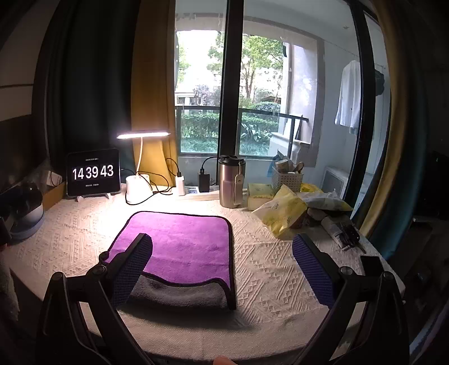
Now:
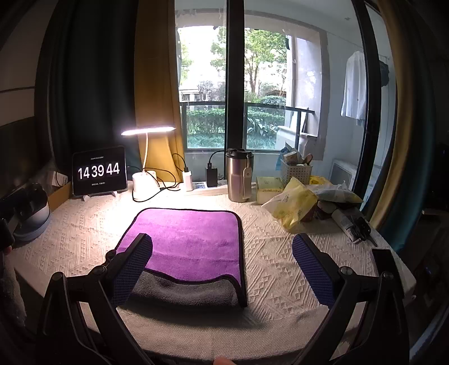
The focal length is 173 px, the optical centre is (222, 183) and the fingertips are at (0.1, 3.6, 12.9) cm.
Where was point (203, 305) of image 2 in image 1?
[193, 306]
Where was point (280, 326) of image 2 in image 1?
[268, 328]
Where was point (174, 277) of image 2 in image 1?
[166, 279]
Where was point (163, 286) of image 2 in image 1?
[155, 288]
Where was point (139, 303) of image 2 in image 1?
[130, 304]
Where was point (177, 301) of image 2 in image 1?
[168, 302]
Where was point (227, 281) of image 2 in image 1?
[217, 284]
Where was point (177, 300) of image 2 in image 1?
[168, 302]
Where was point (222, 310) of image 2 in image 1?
[211, 312]
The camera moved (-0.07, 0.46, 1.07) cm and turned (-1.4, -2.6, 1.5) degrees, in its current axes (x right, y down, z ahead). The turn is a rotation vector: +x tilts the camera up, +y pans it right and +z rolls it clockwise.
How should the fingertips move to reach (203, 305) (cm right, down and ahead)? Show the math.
Match in image 1: (193, 306)
Lens distortion: too large to triangulate
Estimated depth ≈ 22.1 cm
Right of the camera ≈ -3.0 cm
Down from the camera ≈ 19.0 cm
Offset = (right, down, depth) - fingertips = (-3.0, 19.0, 22.1) - (0.1, 3.6, 12.9) = (-3.1, 15.4, 9.2) cm
Between the fingers? no
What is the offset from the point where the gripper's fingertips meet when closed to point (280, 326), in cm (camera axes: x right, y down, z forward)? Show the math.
Match in image 1: (268, 328)
Lens distortion: too large to triangulate
Estimated depth ≈ 19.3 cm
Right of the camera ≈ 9.2 cm
Down from the camera ≈ 22.8 cm
Offset = (right, down, depth) - fingertips = (9.2, 22.8, 19.3) - (0.1, 3.6, 12.9) = (9.1, 19.2, 6.4) cm
Between the fingers? no
